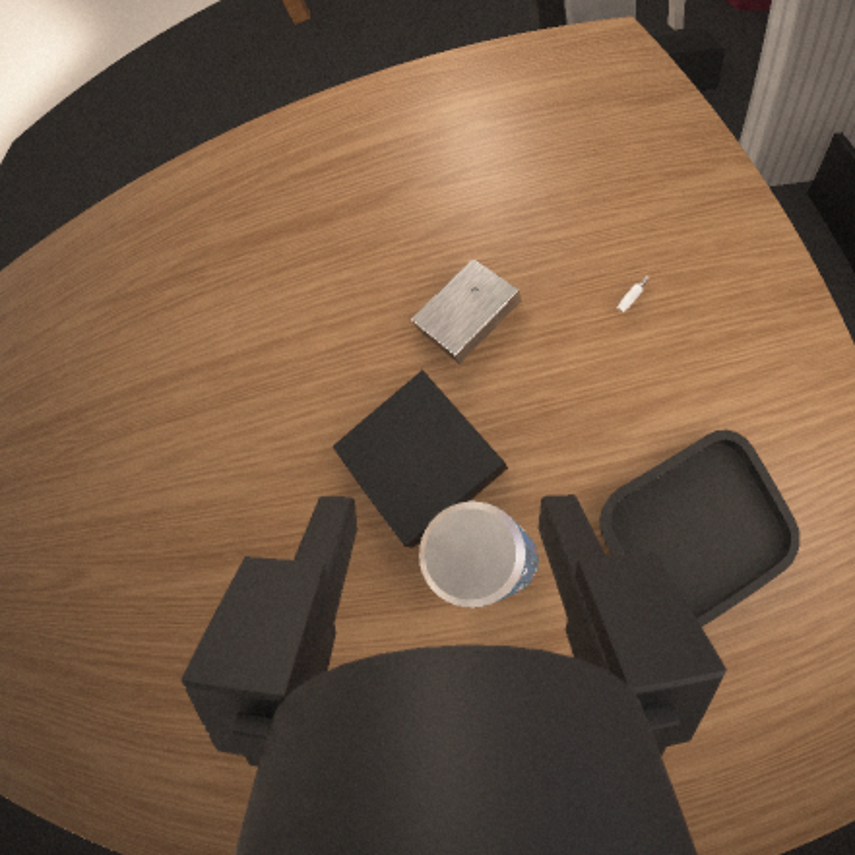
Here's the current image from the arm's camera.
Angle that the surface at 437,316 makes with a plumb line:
90 deg
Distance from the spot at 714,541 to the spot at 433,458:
21.9 cm
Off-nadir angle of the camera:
23 deg
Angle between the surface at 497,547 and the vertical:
90 deg
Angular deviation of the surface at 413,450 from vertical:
90 deg
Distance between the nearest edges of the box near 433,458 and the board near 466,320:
2.6 cm
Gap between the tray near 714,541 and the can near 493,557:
4.8 cm
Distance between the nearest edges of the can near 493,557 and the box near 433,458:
2.5 cm
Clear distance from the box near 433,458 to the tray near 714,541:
7.8 cm
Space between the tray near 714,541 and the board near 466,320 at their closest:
16.2 cm
